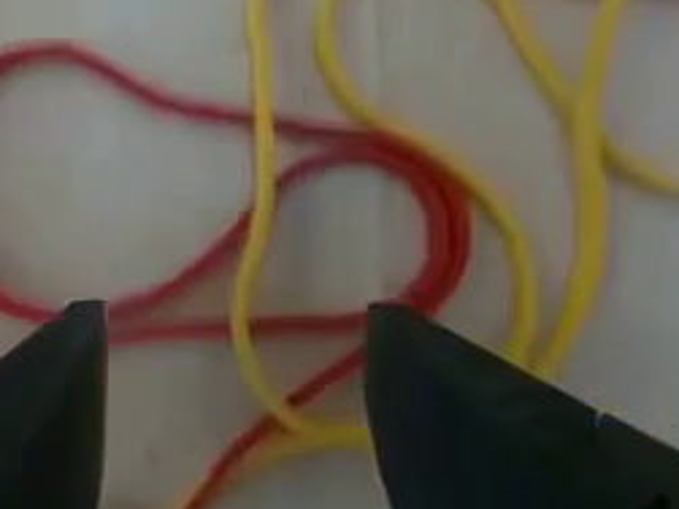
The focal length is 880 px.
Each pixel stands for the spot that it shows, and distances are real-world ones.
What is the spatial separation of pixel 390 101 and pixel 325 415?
0.044 metres

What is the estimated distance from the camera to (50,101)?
115 millimetres

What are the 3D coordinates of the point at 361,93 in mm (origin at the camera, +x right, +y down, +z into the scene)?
(3, -23, 125)

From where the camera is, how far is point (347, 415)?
12.3 centimetres

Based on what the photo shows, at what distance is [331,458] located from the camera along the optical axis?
0.123 meters

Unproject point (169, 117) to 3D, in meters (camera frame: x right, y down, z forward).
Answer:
(-0.024, -0.019, 0.119)

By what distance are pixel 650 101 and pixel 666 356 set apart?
0.036m

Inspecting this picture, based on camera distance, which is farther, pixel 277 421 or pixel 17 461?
pixel 277 421

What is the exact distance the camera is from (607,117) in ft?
0.437

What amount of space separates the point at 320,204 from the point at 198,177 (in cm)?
1.7

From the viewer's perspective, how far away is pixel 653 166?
13.4 cm

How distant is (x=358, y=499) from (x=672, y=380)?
0.047 m

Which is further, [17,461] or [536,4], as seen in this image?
[536,4]

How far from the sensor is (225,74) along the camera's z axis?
4.77 inches

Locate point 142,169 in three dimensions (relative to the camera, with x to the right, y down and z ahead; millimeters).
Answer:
(-27, -12, 118)

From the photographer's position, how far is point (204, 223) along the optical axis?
0.120m

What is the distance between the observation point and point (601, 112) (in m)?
0.133

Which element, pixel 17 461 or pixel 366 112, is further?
pixel 366 112

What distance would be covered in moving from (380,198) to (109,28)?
4.5cm

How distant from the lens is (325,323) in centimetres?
12.3

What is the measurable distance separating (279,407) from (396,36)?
5.4cm
